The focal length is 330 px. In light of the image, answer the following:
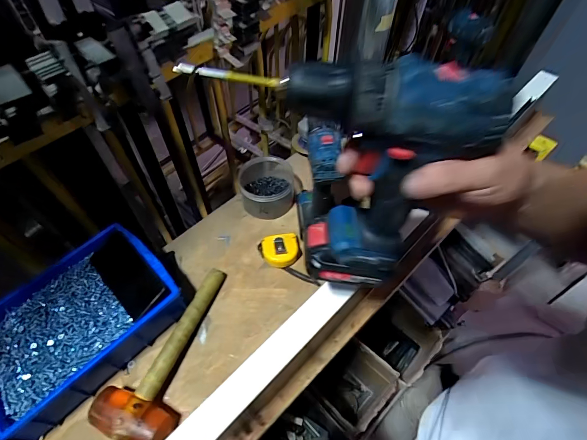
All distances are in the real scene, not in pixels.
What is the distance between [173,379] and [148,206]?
1.651 ft

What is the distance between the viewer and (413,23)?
1.146 metres

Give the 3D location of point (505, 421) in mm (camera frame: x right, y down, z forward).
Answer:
(182, 176, 310)

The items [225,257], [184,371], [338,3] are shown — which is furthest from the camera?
[338,3]

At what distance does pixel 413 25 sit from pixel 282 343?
1.162 meters

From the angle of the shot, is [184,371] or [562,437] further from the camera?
[184,371]

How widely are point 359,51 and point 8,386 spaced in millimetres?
940

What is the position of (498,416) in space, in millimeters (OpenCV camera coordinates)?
(182, 177, 321)

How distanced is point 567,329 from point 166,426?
1683 millimetres

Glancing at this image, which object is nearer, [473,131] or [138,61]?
[473,131]

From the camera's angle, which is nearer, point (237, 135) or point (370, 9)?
point (370, 9)

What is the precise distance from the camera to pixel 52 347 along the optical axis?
47.0cm

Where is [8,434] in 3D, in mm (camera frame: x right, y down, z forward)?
(-362, 273, 388)

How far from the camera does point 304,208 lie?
0.657 m

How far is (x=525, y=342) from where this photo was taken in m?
1.488

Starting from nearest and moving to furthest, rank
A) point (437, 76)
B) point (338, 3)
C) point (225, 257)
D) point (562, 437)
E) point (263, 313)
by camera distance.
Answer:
point (437, 76) → point (562, 437) → point (263, 313) → point (225, 257) → point (338, 3)

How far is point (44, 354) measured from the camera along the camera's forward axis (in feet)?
1.516

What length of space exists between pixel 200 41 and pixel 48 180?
0.408 meters

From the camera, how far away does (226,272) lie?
0.623 metres

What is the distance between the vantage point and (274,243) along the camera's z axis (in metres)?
0.623

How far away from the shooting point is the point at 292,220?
27.23 inches

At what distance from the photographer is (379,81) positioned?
219mm

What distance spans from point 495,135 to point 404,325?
1087 millimetres
